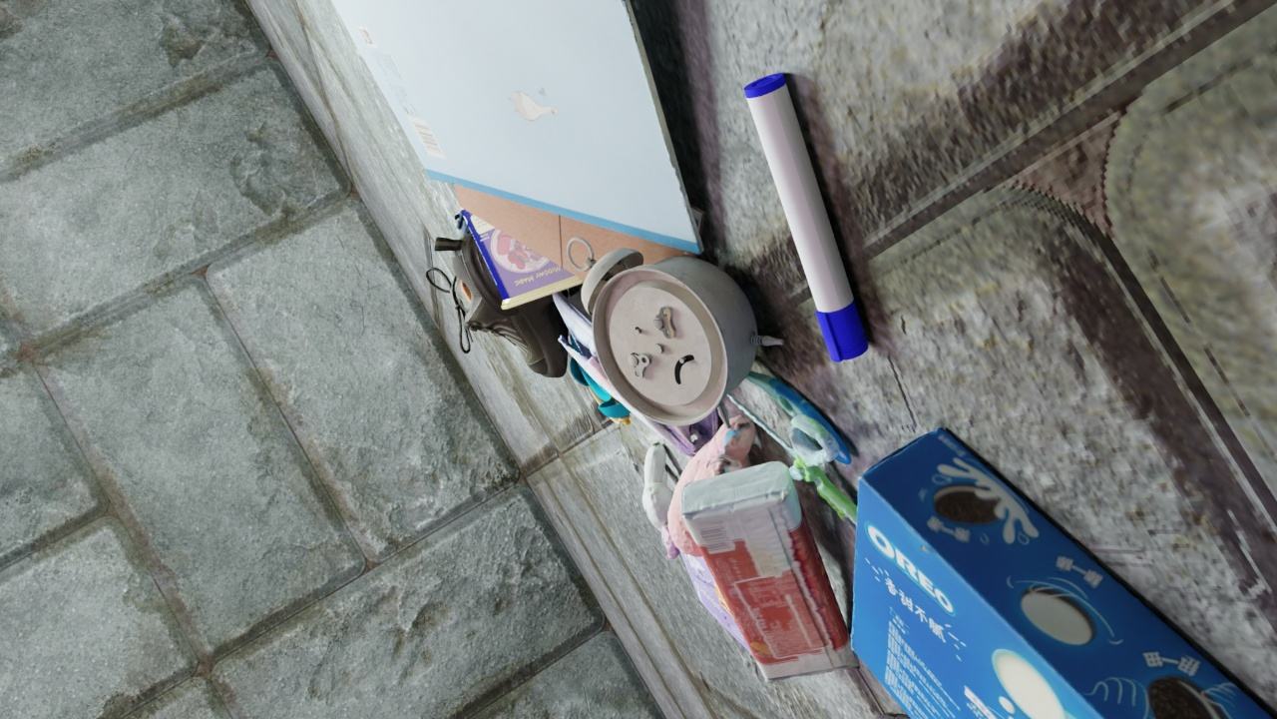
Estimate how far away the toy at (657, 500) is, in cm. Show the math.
Edges: (662, 443), (668, 558)
Real size ≈ 12.1 cm
Apparent size = √((668 - 662)² + (558 - 443)²) = 115 px
Focal length ≈ 920 px
Depth = focal length · real size / apparent size = 920 · 12.1 / 115 = 96.8 cm
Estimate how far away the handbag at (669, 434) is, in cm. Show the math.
Edges: (552, 298), (711, 437)
Real size ≈ 17.7 cm
Apparent size = √((711 - 552)² + (437 - 298)²) = 211 px
Depth = focal length · real size / apparent size = 920 · 17.7 / 211 = 77.2 cm
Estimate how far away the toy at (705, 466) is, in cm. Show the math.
Edges: (746, 417), (674, 551)
Real size ≈ 11.5 cm
Apparent size = √((746 - 674)² + (551 - 417)²) = 152 px
Depth = focal length · real size / apparent size = 920 · 11.5 / 152 = 69.6 cm
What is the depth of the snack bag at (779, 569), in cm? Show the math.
Edges: (729, 472), (801, 675)
Real size ≈ 15.8 cm
Apparent size = √((801 - 729)² + (675 - 472)²) = 215 px
Depth = focal length · real size / apparent size = 920 · 15.8 / 215 = 67.6 cm
